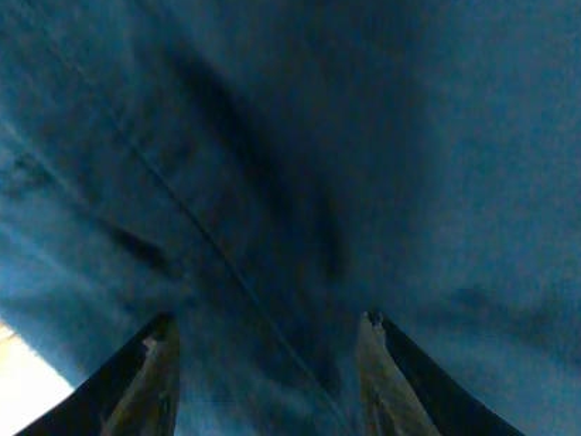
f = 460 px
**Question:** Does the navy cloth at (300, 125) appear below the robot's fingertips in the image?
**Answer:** no

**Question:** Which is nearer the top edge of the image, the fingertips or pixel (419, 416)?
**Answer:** the fingertips

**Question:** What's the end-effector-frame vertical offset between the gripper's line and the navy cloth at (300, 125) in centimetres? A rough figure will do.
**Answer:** up by 4

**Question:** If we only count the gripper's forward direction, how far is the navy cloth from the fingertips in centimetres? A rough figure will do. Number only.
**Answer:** 3

